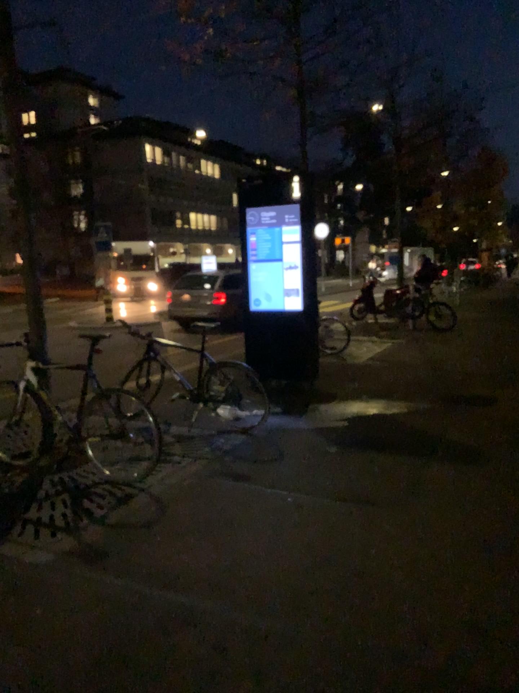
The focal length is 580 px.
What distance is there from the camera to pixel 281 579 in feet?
9.04

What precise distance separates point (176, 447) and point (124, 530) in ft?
5.03

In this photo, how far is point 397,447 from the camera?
15.4 ft

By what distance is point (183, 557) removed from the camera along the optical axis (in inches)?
117

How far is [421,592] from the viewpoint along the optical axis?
8.63ft

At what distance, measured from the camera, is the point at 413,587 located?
8.78 ft

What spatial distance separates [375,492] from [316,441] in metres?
1.12

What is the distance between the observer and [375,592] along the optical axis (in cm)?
264

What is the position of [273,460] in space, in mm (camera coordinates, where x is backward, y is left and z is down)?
(-4406, -111, 921)

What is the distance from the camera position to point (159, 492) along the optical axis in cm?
383

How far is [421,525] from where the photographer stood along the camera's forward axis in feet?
10.8

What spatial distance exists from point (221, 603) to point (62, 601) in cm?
71

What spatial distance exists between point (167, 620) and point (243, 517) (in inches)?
40.7

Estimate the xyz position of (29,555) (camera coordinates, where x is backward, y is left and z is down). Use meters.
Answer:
(-3.01, 1.19, 1.12)

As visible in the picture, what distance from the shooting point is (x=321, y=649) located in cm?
226

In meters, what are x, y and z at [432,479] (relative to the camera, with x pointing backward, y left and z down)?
(-3.99, -1.20, 0.96)
